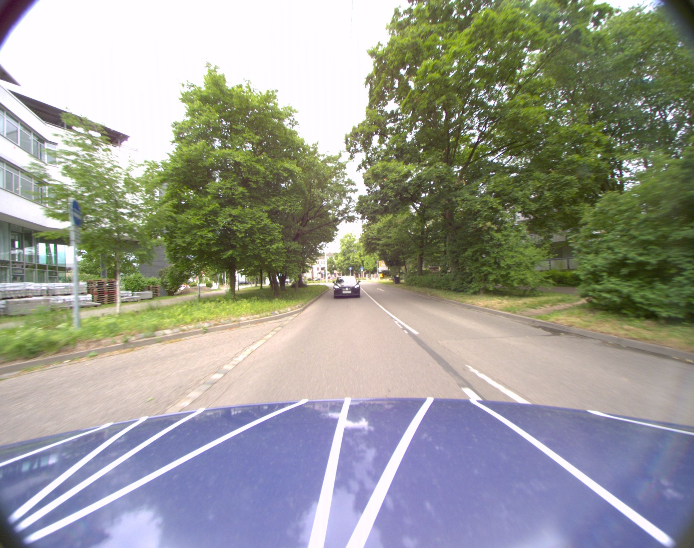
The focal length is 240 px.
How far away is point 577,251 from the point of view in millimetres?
7495

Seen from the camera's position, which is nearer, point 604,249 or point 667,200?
point 667,200

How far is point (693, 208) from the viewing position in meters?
4.57

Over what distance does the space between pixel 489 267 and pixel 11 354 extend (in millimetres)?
14056

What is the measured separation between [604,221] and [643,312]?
101 inches

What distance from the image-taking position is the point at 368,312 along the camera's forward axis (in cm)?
1088

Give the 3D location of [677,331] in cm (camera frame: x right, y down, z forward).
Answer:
(681, 113, 504)

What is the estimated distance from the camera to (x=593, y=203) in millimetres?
15878

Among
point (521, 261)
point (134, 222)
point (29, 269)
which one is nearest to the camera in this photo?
point (134, 222)

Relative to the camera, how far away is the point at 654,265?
5100mm

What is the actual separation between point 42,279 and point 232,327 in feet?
86.9

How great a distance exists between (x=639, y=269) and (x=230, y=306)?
12.3 m

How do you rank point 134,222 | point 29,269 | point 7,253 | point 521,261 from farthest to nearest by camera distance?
point 29,269
point 7,253
point 521,261
point 134,222

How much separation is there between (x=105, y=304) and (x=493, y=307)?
904 inches

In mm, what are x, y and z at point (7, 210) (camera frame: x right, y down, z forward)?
(-22381, -4311, 16021)

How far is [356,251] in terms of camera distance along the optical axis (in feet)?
227

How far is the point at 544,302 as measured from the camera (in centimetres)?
992

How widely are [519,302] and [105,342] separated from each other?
43.3 ft

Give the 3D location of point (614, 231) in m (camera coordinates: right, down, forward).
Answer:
(6.79, -1.15, 6.23)

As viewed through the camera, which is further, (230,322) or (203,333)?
(230,322)

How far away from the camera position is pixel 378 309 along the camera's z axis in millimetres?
11563

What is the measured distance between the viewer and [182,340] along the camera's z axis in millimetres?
5982

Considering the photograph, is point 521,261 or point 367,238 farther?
point 367,238
